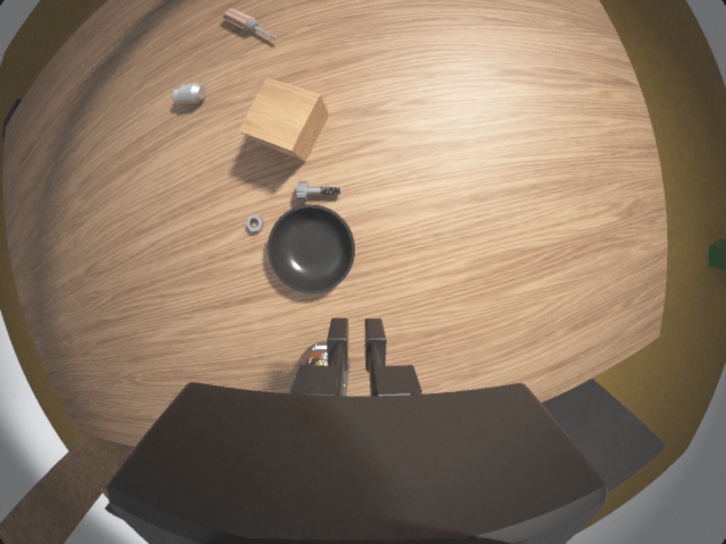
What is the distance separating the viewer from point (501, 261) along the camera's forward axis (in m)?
0.277

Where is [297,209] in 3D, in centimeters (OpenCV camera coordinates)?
(-6.0, -5.8, 24.7)

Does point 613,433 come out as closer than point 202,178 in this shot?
No

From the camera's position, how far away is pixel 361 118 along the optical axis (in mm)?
250

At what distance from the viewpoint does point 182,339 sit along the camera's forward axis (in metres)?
0.306

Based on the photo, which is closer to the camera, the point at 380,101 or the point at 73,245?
the point at 380,101

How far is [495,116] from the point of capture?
0.245 m

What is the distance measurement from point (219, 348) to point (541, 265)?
397mm

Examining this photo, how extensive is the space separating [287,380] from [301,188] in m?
0.220

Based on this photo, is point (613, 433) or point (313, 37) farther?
point (613, 433)

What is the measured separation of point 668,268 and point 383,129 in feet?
6.899

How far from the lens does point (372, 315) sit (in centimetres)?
29.2

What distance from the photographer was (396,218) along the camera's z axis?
27.1cm

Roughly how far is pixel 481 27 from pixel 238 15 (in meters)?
0.284

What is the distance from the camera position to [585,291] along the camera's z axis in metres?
0.283

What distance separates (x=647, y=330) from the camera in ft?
0.968

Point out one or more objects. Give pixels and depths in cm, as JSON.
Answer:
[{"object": "screwdriver", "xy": [245, 22], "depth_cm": 20.7}, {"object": "bolt", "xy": [320, 190], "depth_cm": 25.4}, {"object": "nut", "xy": [251, 222], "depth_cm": 27.0}, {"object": "block", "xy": [286, 118], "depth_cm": 20.2}, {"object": "bowl", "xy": [311, 248], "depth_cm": 27.5}, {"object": "plug", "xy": [190, 94], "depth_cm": 22.1}]

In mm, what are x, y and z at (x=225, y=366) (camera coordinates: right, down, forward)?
(-174, 120, 311)
